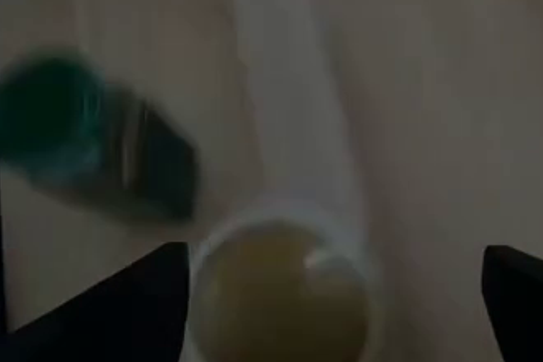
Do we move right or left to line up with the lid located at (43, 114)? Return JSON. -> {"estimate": "left"}
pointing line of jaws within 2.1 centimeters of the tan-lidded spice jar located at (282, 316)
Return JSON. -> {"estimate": false}
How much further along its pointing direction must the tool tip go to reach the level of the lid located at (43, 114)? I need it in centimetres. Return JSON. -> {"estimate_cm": 8.4}
